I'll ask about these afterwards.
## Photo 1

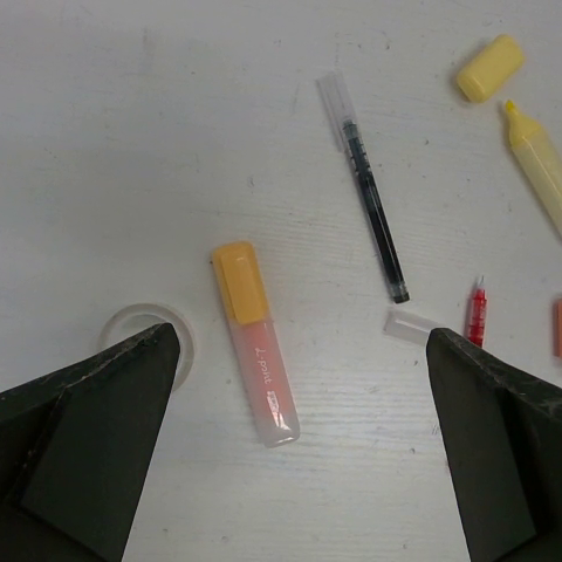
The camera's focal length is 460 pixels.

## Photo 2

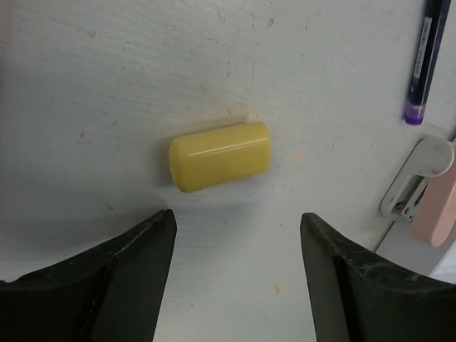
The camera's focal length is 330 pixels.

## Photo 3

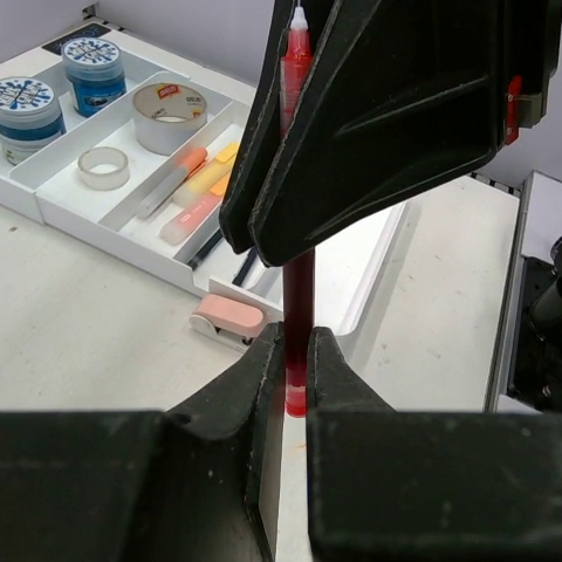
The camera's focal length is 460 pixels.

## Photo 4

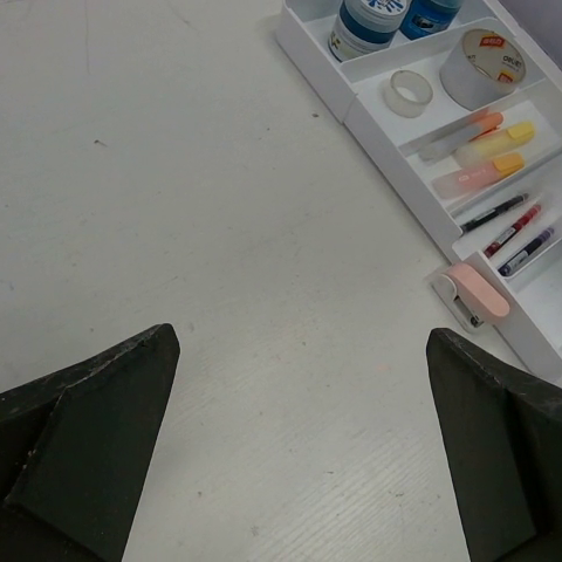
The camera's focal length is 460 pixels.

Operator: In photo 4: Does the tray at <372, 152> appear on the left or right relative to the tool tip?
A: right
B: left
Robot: A
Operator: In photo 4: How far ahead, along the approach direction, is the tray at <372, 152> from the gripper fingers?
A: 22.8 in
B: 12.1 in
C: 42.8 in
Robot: B
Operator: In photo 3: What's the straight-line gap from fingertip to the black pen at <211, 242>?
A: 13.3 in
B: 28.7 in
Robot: A
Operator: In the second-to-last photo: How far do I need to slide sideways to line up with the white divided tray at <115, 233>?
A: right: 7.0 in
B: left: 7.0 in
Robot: B
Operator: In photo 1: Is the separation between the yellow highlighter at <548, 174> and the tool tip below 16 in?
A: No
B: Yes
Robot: B
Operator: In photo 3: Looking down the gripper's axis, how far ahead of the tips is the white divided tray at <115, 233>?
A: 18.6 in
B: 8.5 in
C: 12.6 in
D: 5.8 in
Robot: B
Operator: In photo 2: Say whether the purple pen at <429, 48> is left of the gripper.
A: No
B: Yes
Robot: A
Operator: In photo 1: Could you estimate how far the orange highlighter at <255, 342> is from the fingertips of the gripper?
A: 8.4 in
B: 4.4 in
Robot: B
